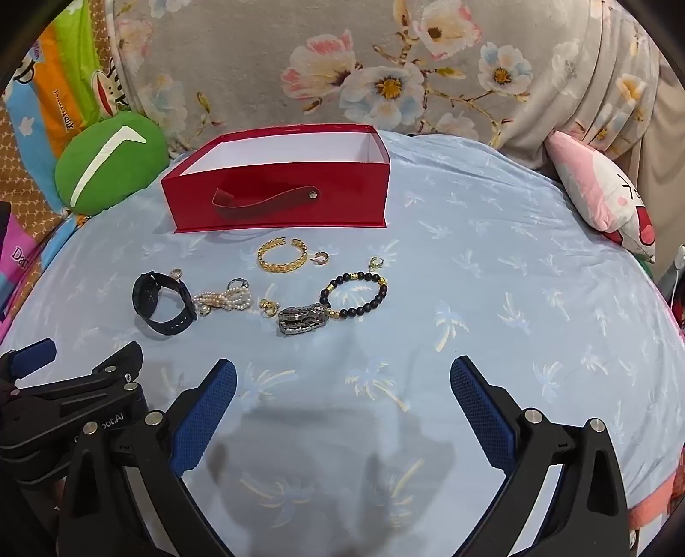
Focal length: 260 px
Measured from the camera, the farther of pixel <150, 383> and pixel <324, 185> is pixel <324, 185>.
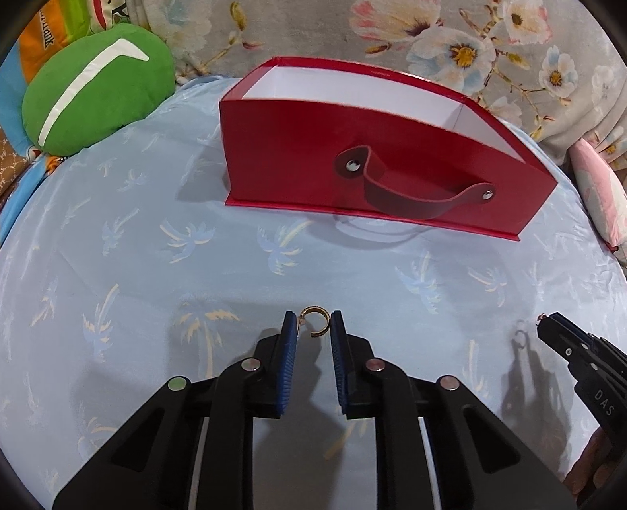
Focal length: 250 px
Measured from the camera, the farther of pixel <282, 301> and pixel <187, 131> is pixel <187, 131>.
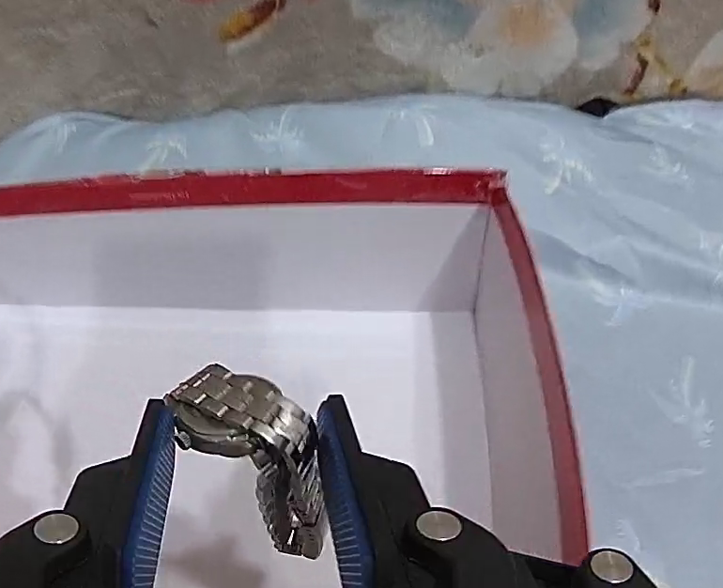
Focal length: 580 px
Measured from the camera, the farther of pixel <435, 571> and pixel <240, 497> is pixel <240, 497>.
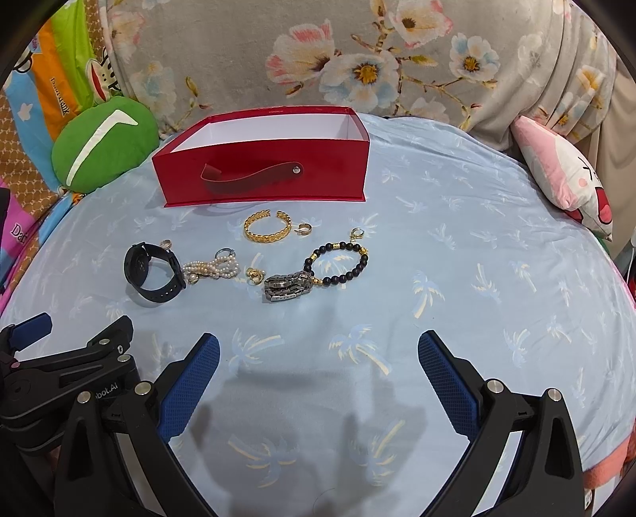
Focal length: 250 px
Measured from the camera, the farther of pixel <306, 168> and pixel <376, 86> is pixel <376, 86>.
